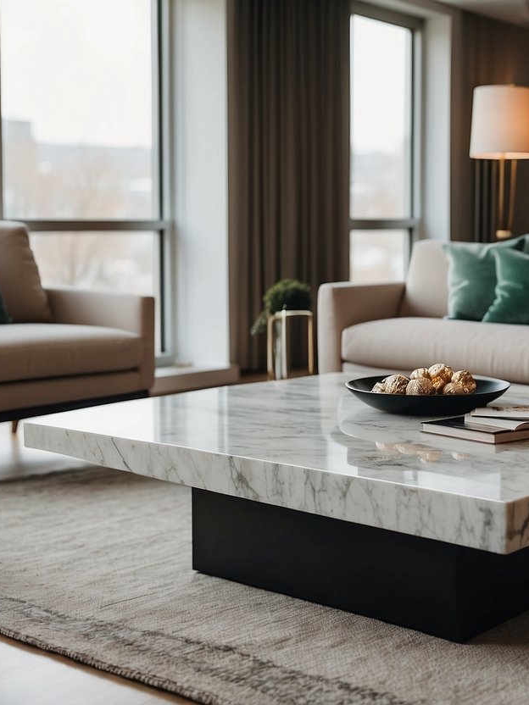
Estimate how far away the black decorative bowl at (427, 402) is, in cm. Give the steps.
Opposite edges: (345, 386), (509, 388)
True size ≈ 39.7 cm
Size in pixels = √((509 - 345)² + (388 - 386)²) = 164 px
Focal length ≈ 1030 px
Distance = focal length × true size / size in pixels = 1030 × 39.7 / 164 = 249.3 cm
